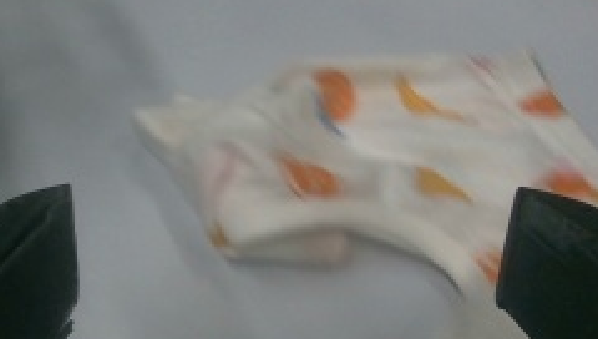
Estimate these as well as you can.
Depth reading at pixel (257, 218), in mm? 222
Depth reading at pixel (355, 68), in mm? 308
Depth reading at pixel (63, 76), in mm? 292
Depth reading at the garment near (402, 160), in mm? 262
Depth reading at pixel (591, 120), in mm? 292
Depth reading at pixel (414, 275), in mm? 221
what is distance of pixel (419, 262) to the camera
Answer in mm. 225
Estimate the camera's range to pixel (138, 305). Answer in mm. 206
